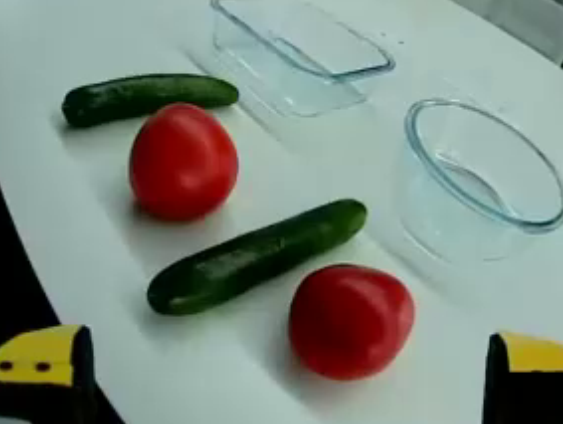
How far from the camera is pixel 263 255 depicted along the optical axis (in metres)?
0.24

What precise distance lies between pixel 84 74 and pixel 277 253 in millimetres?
266

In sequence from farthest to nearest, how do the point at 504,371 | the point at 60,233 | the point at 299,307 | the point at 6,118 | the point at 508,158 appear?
the point at 508,158 → the point at 6,118 → the point at 60,233 → the point at 299,307 → the point at 504,371

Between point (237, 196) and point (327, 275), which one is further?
point (237, 196)

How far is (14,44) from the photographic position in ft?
1.18

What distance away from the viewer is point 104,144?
1.003ft

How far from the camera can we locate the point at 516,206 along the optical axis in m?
0.36

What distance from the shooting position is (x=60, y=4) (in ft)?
1.45

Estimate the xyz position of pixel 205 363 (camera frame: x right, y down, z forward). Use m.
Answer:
(-0.041, 0.084, 0.218)

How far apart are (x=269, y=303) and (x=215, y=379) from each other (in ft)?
0.20

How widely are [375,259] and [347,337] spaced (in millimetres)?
109

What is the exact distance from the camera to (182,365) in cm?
21.3

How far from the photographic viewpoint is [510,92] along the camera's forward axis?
625 millimetres

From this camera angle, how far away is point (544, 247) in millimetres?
357

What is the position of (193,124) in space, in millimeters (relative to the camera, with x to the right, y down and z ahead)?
(-53, -52, 246)

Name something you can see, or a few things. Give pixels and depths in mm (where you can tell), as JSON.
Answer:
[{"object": "round bowl", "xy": [484, 178], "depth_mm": 401}, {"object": "cucumber", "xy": [255, 255], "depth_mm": 240}, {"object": "tomato", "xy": [351, 317], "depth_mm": 201}, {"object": "rectangular dish", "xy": [299, 50]}]

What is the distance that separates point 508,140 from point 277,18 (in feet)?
1.02

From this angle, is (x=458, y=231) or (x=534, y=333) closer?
(x=534, y=333)
